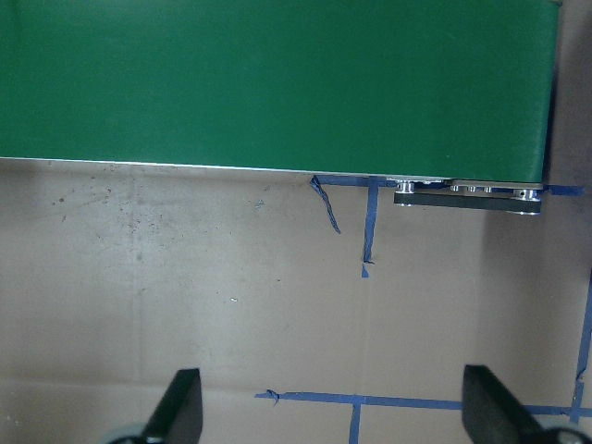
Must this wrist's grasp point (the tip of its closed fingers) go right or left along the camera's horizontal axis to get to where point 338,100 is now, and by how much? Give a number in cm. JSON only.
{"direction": "right", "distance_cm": 2.3}

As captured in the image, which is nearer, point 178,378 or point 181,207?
point 178,378

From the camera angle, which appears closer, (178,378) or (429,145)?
(178,378)

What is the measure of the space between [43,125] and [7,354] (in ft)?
0.908

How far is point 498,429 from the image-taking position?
4.68 inches

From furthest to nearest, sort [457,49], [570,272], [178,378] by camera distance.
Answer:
[570,272] → [457,49] → [178,378]

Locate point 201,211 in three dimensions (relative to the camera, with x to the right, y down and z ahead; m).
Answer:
(-0.102, -0.011, 0.456)

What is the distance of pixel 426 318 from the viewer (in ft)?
1.514

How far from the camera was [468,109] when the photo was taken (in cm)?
36.7

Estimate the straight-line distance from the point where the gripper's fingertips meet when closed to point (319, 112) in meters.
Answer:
0.260

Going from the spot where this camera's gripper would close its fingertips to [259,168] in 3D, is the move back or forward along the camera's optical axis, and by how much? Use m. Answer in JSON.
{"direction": "forward", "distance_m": 0.216}

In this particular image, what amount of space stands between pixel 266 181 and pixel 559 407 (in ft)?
1.321

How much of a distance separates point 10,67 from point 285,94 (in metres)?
0.244

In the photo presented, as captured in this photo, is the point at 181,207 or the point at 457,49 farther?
the point at 181,207

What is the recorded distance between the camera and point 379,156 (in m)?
0.373

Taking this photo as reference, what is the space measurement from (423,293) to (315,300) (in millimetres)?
114

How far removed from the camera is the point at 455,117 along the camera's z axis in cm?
36.8

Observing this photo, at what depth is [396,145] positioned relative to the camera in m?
0.371

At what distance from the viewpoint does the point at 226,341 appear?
18.61 inches

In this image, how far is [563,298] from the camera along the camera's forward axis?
454 mm

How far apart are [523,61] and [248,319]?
0.360m

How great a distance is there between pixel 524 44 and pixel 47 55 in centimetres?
40.9

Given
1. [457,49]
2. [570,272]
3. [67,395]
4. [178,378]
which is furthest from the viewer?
[67,395]

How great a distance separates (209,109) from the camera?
0.373m

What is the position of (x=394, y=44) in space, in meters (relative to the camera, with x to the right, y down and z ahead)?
(0.081, -0.149, 0.363)

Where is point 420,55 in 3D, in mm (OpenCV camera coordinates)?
(103, -140, 363)

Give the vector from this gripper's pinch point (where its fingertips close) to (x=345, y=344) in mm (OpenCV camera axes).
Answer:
(40, 76, 308)
